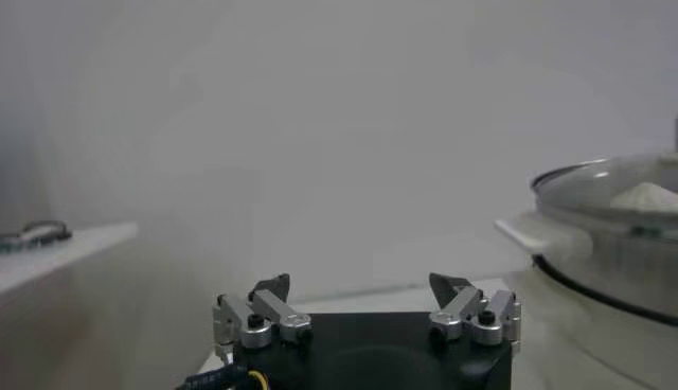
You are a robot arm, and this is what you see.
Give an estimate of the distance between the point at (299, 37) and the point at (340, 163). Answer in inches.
8.8 in
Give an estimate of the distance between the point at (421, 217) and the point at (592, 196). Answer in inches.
11.1 in
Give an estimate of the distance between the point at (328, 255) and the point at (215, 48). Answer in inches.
16.3 in
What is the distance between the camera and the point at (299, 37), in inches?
22.9 in
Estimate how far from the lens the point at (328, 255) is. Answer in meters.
0.650 m
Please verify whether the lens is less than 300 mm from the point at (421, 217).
no
